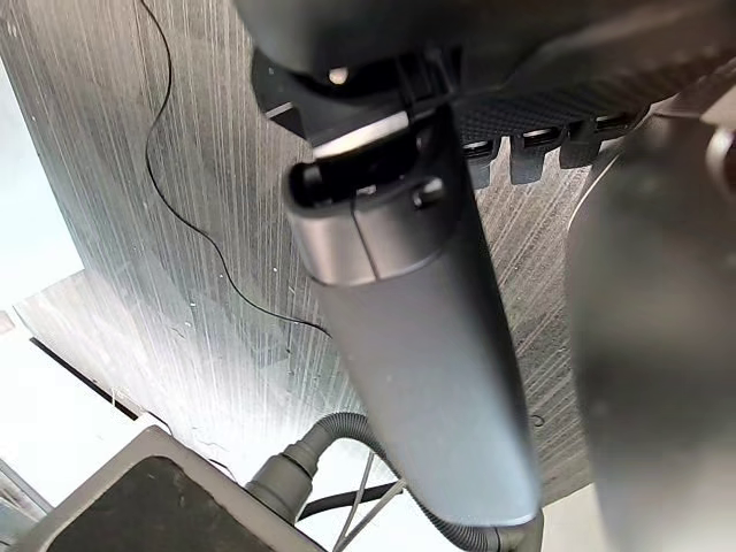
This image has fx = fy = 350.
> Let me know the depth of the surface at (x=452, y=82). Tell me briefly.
4.6cm or so.
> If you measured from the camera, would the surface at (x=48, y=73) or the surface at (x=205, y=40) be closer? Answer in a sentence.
The closer one is the surface at (x=205, y=40).
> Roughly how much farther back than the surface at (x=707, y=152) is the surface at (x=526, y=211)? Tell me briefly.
Estimated 40.5cm.
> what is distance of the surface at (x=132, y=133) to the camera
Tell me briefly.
79.7cm, roughly.
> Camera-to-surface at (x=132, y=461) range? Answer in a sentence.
I'd say 31.3cm.
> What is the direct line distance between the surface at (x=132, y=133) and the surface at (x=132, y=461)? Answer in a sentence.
My estimate is 77.5cm.
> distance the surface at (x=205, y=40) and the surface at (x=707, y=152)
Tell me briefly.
73.6cm or so.
